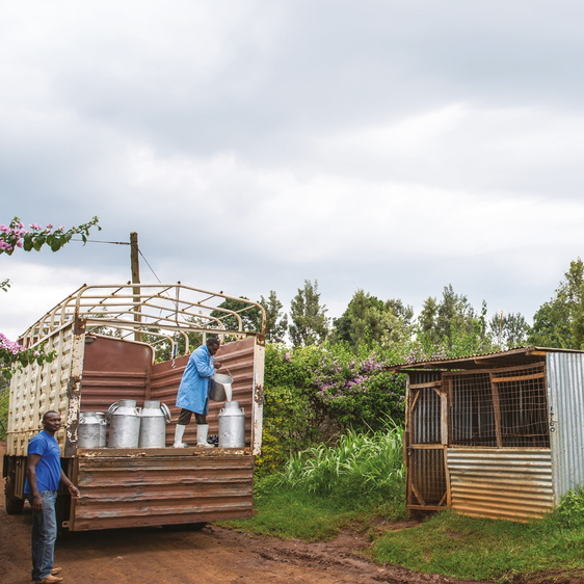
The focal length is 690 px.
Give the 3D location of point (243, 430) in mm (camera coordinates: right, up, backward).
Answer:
(-630, -1807, -8969)

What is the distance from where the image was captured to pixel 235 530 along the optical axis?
33.4ft

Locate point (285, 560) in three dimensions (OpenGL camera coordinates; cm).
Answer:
(-8, -315, -804)

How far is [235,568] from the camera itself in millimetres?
7466

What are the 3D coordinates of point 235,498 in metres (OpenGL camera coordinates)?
(-0.71, -2.60, -8.65)

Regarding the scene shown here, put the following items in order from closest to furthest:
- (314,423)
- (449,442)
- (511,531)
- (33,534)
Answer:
1. (33,534)
2. (511,531)
3. (449,442)
4. (314,423)

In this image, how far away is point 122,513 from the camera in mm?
7891

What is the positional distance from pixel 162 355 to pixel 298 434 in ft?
10.9

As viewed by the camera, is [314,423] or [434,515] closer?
[434,515]

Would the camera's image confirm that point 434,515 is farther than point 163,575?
Yes

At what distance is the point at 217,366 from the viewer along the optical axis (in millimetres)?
9406

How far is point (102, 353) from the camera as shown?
1096 centimetres

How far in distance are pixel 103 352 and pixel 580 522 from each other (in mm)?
7184

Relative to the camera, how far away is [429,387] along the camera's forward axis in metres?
10.6

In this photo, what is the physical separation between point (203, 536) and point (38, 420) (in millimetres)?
2852

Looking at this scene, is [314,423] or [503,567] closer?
[503,567]

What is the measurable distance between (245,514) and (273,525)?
1.65m

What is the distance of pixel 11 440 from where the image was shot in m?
12.0

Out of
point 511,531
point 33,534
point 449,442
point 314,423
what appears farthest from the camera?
point 314,423

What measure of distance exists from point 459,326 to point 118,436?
25.6 metres

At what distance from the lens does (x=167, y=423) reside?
34.7ft

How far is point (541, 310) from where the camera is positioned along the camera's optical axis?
40.7 meters

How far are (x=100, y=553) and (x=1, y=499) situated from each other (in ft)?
26.2
